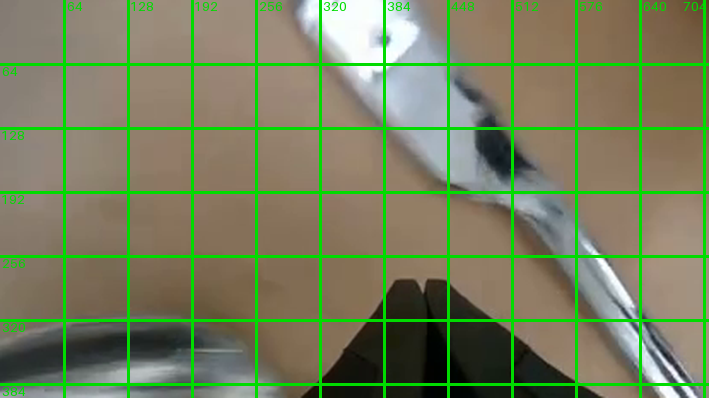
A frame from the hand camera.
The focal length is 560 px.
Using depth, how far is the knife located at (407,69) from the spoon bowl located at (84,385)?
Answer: About 0.09 meters
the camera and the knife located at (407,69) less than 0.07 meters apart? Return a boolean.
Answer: False
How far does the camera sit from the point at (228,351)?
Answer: About 0.12 meters
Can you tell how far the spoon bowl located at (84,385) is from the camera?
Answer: About 0.11 meters
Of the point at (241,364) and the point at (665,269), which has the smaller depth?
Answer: The point at (241,364)
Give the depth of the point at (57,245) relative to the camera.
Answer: About 0.11 meters
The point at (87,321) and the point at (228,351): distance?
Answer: About 0.03 meters
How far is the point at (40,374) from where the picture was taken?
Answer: About 0.11 meters
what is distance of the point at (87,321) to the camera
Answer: About 0.11 meters
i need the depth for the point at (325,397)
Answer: About 0.06 meters
